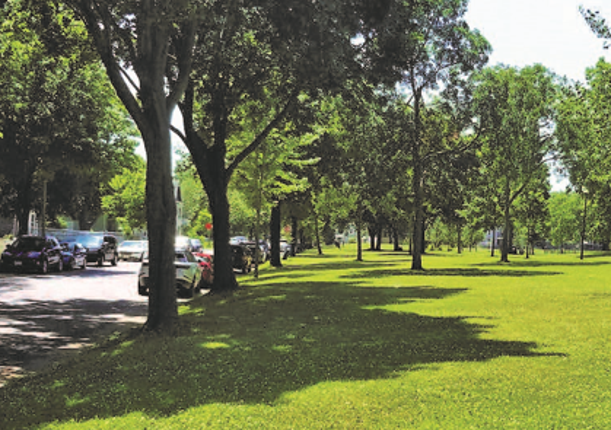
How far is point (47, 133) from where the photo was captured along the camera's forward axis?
164 feet

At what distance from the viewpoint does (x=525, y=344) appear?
12.6 meters

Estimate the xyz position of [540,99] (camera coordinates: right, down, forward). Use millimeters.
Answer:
(17714, -8583, 49094)

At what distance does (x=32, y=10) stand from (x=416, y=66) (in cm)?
2267

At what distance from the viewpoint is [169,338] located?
14568mm

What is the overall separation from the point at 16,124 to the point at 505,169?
3543 centimetres

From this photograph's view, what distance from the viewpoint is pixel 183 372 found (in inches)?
431

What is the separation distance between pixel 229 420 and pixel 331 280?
24431mm

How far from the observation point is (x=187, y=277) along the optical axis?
27766 millimetres

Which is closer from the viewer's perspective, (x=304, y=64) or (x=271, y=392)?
(x=271, y=392)

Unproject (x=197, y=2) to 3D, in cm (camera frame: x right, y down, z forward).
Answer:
(-222, -447, 1483)

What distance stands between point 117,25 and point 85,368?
8346mm

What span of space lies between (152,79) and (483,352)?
31.3ft

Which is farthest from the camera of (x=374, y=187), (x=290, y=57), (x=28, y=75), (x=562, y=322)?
(x=28, y=75)

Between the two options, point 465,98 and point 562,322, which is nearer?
point 562,322

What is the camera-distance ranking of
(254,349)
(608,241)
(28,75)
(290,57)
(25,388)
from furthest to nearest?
1. (608,241)
2. (28,75)
3. (290,57)
4. (254,349)
5. (25,388)

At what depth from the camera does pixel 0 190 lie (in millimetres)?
64704

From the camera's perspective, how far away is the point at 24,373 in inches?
475

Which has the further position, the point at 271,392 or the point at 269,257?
the point at 269,257

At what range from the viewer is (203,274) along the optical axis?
1167 inches

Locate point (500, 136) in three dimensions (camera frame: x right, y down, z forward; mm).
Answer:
(12582, -4982, 41888)

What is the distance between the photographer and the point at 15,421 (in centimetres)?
825

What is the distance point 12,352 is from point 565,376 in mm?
10995
